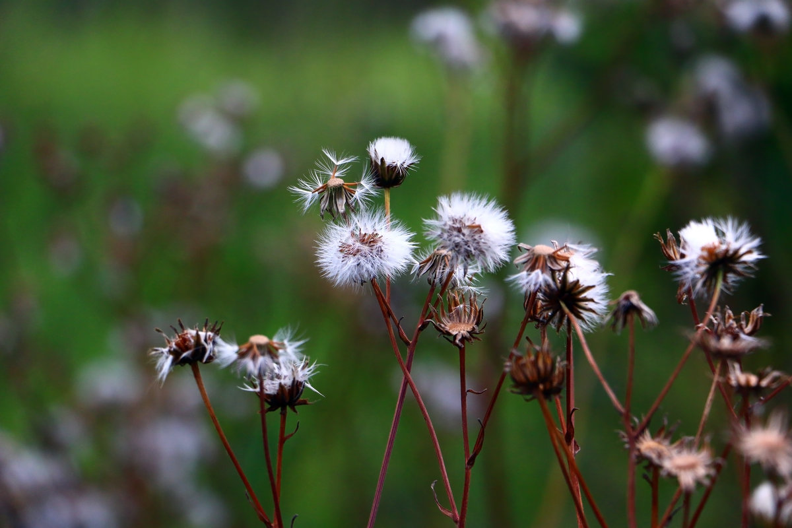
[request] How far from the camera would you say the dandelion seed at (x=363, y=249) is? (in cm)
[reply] 29.4 centimeters
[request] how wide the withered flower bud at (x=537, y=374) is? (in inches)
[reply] 0.5 inches
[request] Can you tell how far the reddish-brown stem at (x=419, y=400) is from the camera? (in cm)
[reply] 27.2 centimeters
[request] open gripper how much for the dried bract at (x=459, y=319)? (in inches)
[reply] 0.6 inches
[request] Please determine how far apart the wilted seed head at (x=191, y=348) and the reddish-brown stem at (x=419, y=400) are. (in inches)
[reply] 2.5 inches
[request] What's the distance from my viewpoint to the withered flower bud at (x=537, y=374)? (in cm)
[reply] 25.3 centimeters
